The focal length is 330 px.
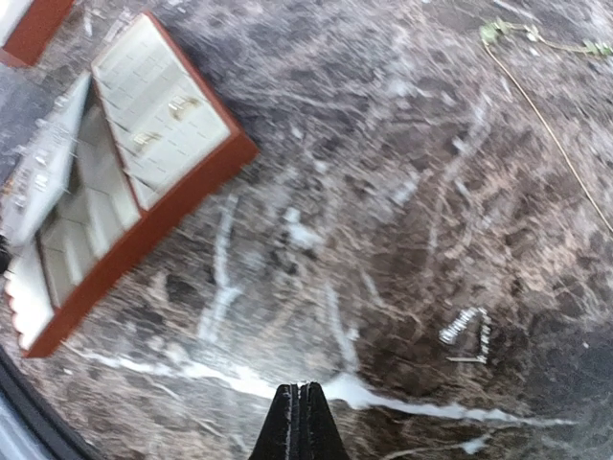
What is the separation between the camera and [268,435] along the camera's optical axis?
66mm

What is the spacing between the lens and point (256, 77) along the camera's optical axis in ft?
0.533

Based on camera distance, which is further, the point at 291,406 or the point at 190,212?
the point at 190,212

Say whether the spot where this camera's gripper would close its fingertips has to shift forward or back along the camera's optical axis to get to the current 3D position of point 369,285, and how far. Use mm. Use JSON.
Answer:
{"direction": "forward", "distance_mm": 31}

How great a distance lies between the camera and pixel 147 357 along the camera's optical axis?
0.151 metres

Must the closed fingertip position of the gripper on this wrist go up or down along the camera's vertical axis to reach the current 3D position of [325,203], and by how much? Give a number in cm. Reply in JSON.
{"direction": "up", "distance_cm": 6.3}

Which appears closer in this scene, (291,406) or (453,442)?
(291,406)

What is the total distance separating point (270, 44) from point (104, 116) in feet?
0.352

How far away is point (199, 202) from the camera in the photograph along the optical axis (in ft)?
0.508

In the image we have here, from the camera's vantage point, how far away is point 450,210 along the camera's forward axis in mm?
120

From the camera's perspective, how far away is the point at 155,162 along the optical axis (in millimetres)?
144

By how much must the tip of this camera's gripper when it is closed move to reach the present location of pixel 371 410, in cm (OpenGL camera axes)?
(2.9, -1.9, -2.1)

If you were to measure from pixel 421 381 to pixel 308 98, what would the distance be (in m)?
0.134

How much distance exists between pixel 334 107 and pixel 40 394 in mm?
286

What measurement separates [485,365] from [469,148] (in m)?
0.088

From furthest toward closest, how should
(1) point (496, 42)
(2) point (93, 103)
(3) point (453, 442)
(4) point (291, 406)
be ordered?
(2) point (93, 103) → (1) point (496, 42) → (3) point (453, 442) → (4) point (291, 406)

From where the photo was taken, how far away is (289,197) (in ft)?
0.467

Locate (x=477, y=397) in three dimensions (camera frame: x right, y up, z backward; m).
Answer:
(0.069, -0.064, -0.102)

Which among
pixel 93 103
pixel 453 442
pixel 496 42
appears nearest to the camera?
pixel 453 442

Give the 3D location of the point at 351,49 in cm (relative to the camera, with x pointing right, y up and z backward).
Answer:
(2.7, 9.2, -14.8)

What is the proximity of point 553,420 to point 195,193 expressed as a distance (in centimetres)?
18.6

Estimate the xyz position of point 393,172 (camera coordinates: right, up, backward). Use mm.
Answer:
(39, 24, -130)

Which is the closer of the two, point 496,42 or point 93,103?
point 496,42

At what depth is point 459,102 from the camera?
0.126m

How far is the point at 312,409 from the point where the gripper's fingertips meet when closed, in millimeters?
19

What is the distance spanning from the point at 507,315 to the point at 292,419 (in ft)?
0.288

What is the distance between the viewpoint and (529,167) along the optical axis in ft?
0.366
